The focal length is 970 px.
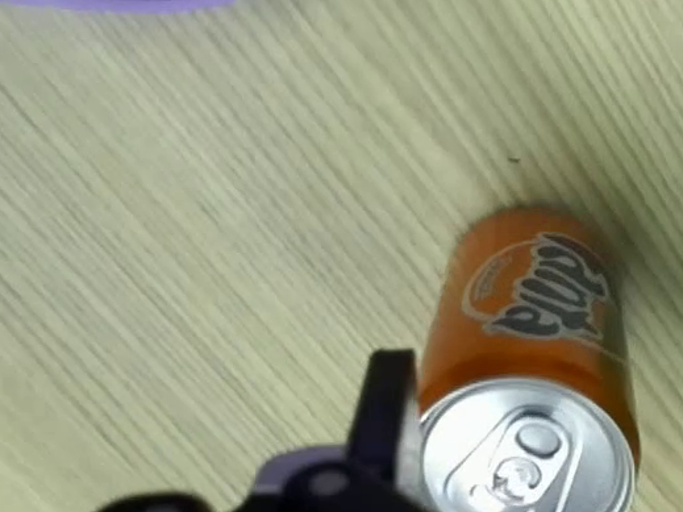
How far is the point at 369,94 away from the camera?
29.6cm

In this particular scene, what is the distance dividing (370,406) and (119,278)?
8.54 inches

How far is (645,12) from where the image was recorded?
269mm

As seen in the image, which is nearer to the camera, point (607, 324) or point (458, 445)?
point (458, 445)

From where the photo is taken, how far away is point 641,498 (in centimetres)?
33.1

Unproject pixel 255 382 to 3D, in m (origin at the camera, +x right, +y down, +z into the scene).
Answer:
(-0.029, 0.044, 0.344)

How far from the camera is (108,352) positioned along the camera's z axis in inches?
13.81

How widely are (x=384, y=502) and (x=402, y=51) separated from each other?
0.652 feet

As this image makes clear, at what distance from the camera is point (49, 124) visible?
32.2cm

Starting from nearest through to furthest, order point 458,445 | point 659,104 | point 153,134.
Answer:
point 458,445
point 659,104
point 153,134

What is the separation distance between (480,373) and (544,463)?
0.024 m

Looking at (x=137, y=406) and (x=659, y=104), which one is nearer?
(x=659, y=104)

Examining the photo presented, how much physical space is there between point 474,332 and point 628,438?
4.4 cm

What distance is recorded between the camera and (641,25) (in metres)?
0.270

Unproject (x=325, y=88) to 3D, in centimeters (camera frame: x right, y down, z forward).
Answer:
(-0.4, -5.0, 29.8)

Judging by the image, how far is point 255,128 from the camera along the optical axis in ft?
1.008

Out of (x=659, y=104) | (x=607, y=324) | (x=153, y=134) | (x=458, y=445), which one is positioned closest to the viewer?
(x=458, y=445)

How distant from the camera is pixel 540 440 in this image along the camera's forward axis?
0.206m

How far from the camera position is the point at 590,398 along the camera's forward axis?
0.201m

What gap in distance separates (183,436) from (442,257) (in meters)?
0.120

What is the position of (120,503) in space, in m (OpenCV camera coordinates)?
(-0.024, 0.028, 0.113)

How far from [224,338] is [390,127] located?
0.096 m

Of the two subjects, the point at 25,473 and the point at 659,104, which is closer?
the point at 659,104
